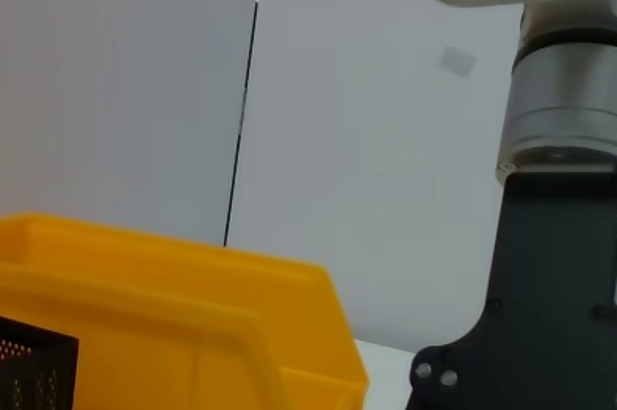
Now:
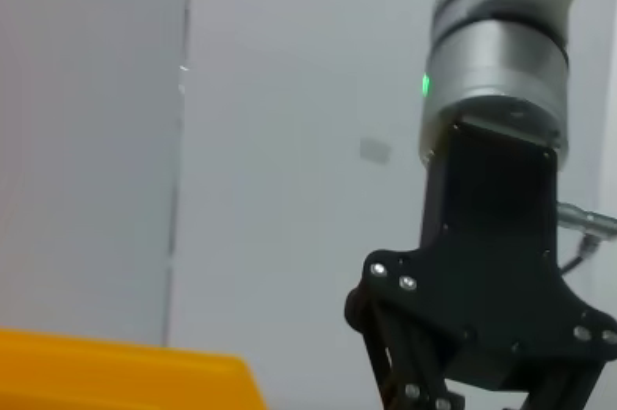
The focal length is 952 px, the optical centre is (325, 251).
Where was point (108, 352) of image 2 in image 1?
[186, 251]
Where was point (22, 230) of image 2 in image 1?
[94, 120]
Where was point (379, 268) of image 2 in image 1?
moved
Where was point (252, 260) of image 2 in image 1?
[320, 167]
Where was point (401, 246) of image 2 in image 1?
[476, 162]
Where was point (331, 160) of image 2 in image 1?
[409, 67]
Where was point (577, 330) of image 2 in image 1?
moved
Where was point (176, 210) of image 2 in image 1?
[244, 110]
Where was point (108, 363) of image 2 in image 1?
[186, 262]
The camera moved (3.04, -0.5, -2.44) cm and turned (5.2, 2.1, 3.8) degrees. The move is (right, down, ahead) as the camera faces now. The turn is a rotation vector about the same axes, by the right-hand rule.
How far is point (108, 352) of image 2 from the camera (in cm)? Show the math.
Match in image 1: (186, 251)
Lens distortion: small
With the camera's turn undone = (186, 251) rotated by (-5.2, -2.1, -3.8) degrees = (153, 348)
Disparity in x = 153 - 108 = 45 px
Pixels from centre = 153 - 325 = -172 px
Depth = (focal length * move right - pixels from centre * move ahead) / disparity = (952 * 3.04 - (-172) * (-2.44)) / 45 = (2894.08 - 419.68) / 45 = 2474.4 / 45 = 55.0 cm
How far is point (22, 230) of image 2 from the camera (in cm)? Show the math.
Match in image 1: (94, 120)
Lens distortion: small
With the camera's turn undone = (94, 120) rotated by (-5.2, -2.1, -3.8) degrees = (53, 223)
Disparity in x = 53 - 22 = 31 px
Pixels from centre = 53 - 325 = -272 px
Depth = (focal length * move right - pixels from centre * move ahead) / disparity = (952 * 3.04 - (-272) * (-2.44)) / 31 = (2894.08 - 663.68) / 31 = 2230.4 / 31 = 71.9 cm
